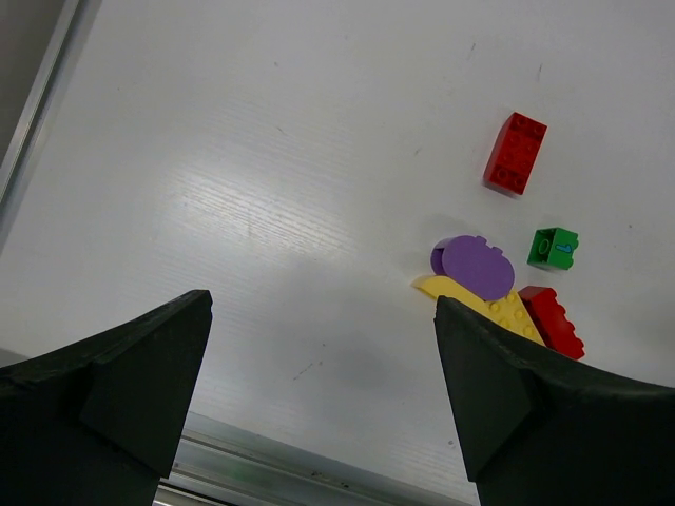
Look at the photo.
Ignoring left-right and up-down, how far ahead of the fingers along the tool axis is the yellow lego at pixel x=507, y=311, in millimeters? Number only.
100
What's the forward offset of the small green brick from the fingertips along the tool axis, in millimeters? Number only.
138
What is the projected distance from the fingertips to the purple round lego at pixel x=465, y=258 along the approach direction, in millimeters? Number only.
125
My fingers vs the small green brick: how far apart, left to right, in millimeters?
right by 180
does the tool need to go right to center on the purple round lego at pixel x=465, y=258
Reply YES or NO.
YES
Which direction and how far sideways to align the fingertips with the yellow lego at pixel x=507, y=311, in millimeters?
right by 145
